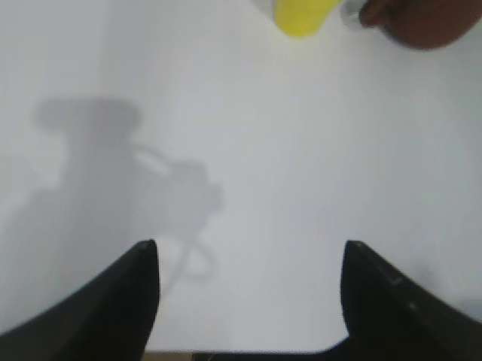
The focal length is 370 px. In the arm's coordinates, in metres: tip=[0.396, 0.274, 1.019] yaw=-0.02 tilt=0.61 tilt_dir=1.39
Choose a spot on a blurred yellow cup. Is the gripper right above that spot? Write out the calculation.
Blurred yellow cup: at (303, 16)
Spot straight below the gripper: (218, 259)
Offset right in the picture: about 0.069 m
Offset up in the picture: about 0.213 m
Picture right, in the arm's axes = (cos(yaw), sin(yaw)) = (cos(-0.02), sin(-0.02)) = (1.000, -0.020)
Picture up, in the arm's axes = (-sin(yaw), cos(yaw)) = (0.020, 1.000)
Move = offset right * picture right + offset up * picture up = 0.069 * (1.000, -0.020) + 0.213 * (0.020, 1.000) = (0.073, 0.212) m
Target = tip + move = (0.396, 0.274) + (0.073, 0.212) = (0.469, 0.486) m
Distance to move = sqrt(0.073^2 + 0.212^2) = 0.224 m
Lined up (within 0.02 m)? 0.224 >= 0.02, so no
